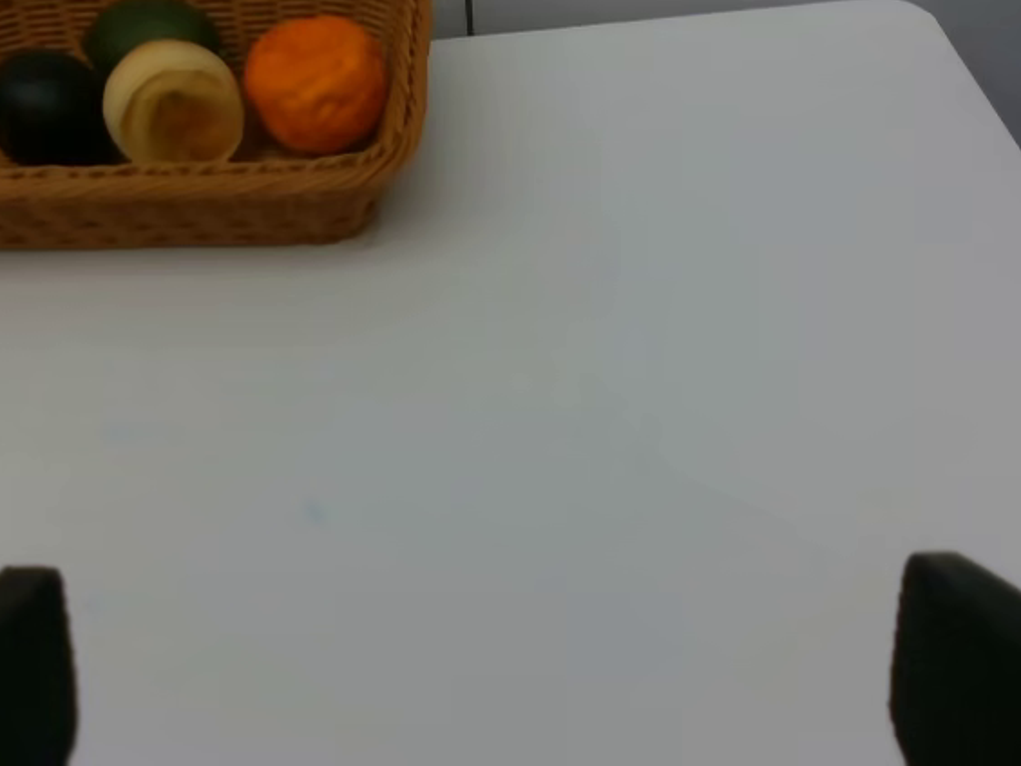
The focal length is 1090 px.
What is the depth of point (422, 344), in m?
0.50
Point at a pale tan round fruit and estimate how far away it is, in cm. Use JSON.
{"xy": [174, 100], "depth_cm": 54.0}
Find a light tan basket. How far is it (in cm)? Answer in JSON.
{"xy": [145, 210], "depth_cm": 51.9}
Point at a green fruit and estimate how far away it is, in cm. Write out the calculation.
Position in the image: (152, 24)
Edge pixels: (81, 42), (209, 17)
Size in the image = sqrt((209 - 81)^2 + (42 - 17)^2) = 130 px
Actual size: about 7.0 cm
Distance from the camera = focal length * actual size / size in the image = 1090 * 7.0 / 130 = 58.7 cm
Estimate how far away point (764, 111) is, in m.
0.60
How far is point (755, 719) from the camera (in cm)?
37.7
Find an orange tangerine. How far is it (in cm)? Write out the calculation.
Position in the image: (315, 84)
Edge pixels: (246, 95), (390, 77)
Size in the image = sqrt((390 - 246)^2 + (95 - 77)^2) = 145 px
Actual size: about 7.5 cm
Distance from the camera = focal length * actual size / size in the image = 1090 * 7.5 / 145 = 56.4 cm
